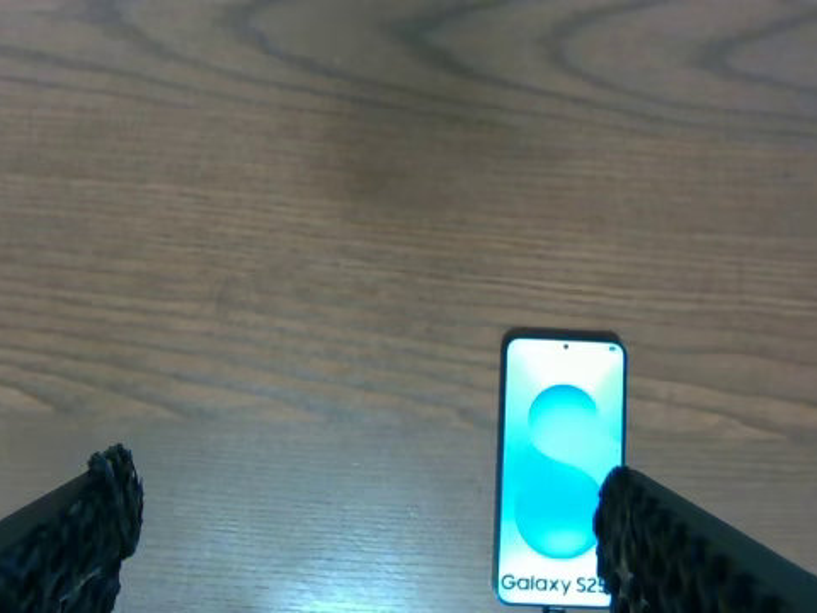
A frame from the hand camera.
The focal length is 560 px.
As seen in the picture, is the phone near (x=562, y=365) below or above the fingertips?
above
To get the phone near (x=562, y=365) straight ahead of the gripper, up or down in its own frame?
down
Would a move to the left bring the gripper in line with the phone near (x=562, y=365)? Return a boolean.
false
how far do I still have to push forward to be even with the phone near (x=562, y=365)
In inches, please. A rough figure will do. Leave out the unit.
8
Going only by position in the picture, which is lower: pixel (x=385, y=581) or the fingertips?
pixel (x=385, y=581)
